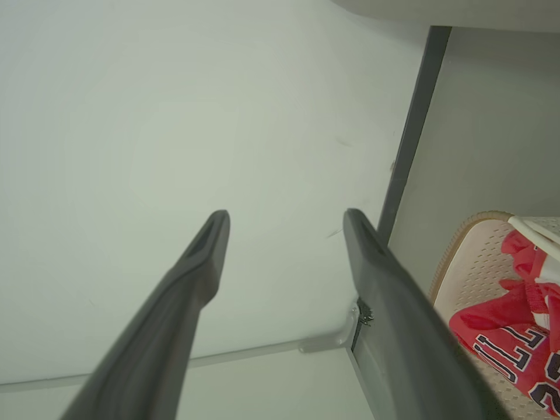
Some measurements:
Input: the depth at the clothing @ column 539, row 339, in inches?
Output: about 13.7 inches
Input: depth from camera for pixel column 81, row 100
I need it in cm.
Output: about 45.1 centimetres
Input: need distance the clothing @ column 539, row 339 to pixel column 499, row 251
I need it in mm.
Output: about 113 millimetres
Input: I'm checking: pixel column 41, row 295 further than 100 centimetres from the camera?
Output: no
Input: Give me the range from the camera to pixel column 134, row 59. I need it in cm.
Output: about 43.6 centimetres
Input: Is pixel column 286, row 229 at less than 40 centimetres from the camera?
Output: no
